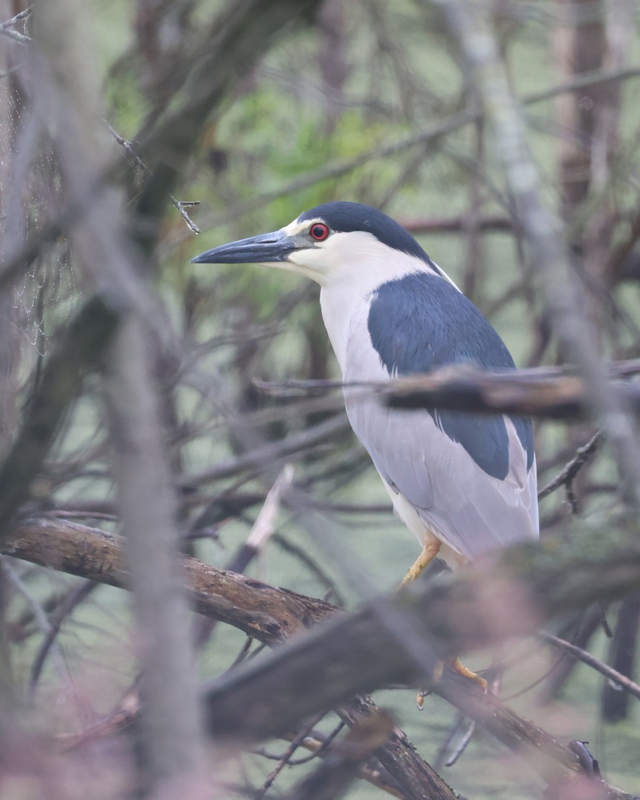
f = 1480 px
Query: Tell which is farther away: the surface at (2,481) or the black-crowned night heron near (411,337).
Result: black-crowned night heron near (411,337)
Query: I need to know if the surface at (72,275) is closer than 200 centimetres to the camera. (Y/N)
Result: Y.
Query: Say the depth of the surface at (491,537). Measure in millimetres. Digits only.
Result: 1262
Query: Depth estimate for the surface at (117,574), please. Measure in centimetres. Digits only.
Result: 107.4
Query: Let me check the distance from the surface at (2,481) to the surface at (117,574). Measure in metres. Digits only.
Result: 0.276
